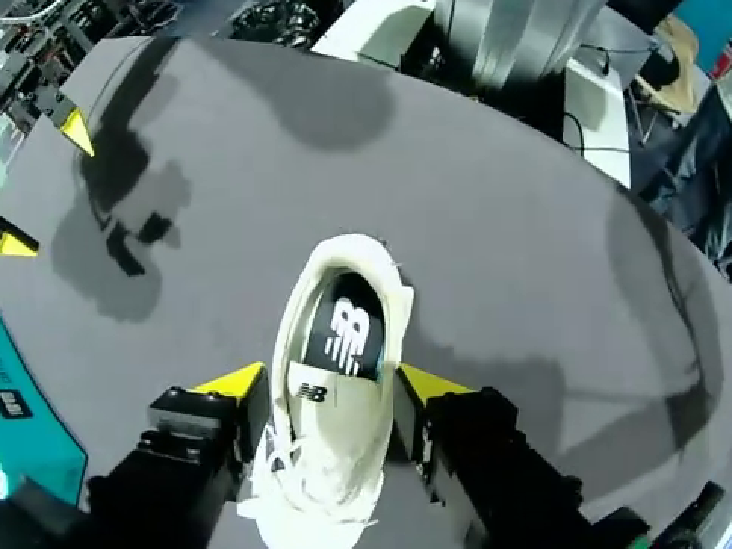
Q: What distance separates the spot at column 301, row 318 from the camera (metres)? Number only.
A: 0.213
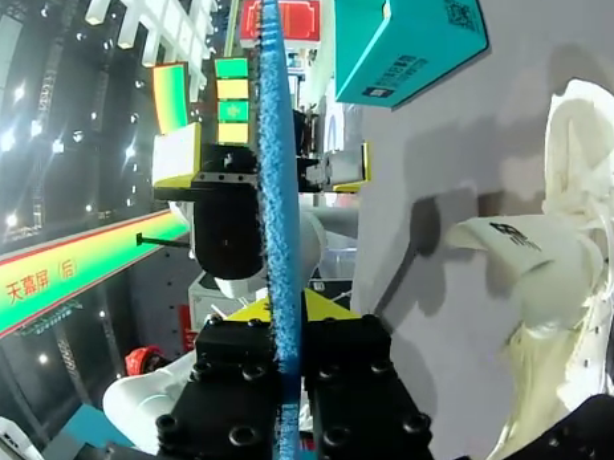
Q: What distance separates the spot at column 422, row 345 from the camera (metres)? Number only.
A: 0.443
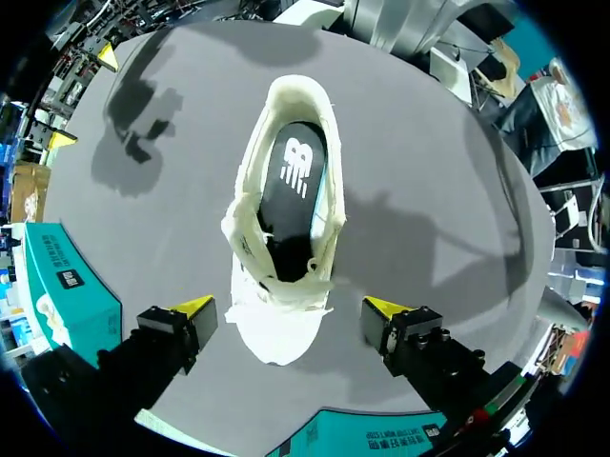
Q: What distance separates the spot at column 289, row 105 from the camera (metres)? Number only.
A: 0.151
